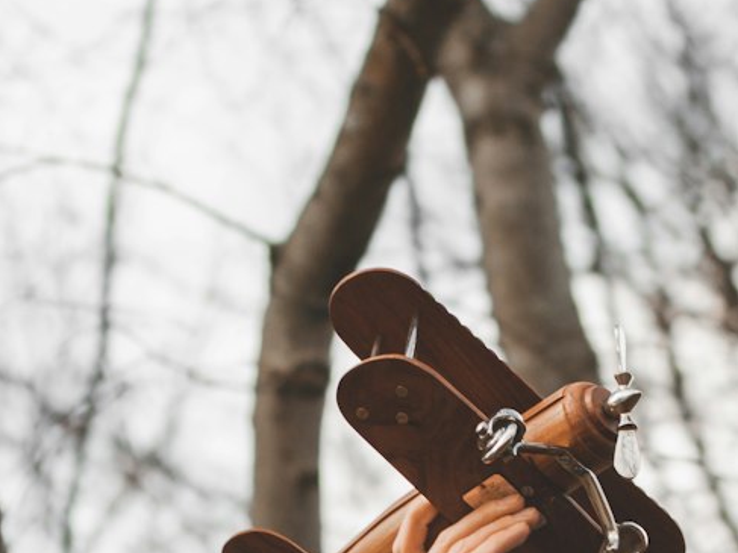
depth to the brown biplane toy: 4.5 feet.
